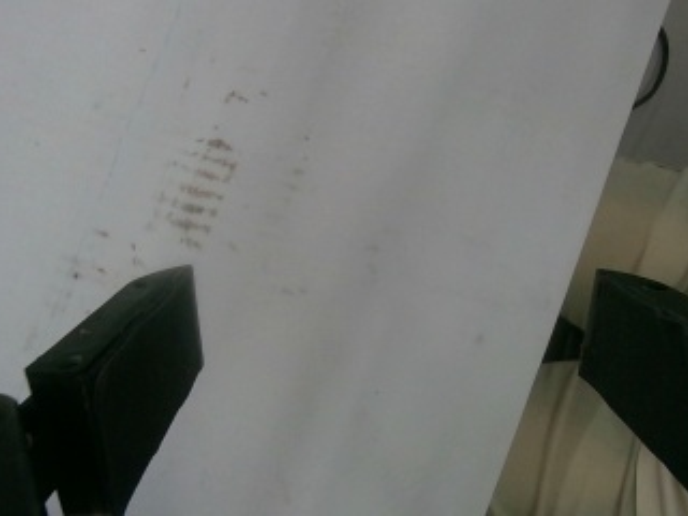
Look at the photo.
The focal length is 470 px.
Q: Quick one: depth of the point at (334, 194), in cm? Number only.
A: 29.8
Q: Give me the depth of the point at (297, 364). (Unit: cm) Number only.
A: 29.0
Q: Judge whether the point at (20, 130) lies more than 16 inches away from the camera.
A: nope
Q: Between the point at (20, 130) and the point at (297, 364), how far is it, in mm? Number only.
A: 242
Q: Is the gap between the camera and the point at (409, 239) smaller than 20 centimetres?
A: nope
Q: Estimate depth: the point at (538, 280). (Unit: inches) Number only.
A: 11.3
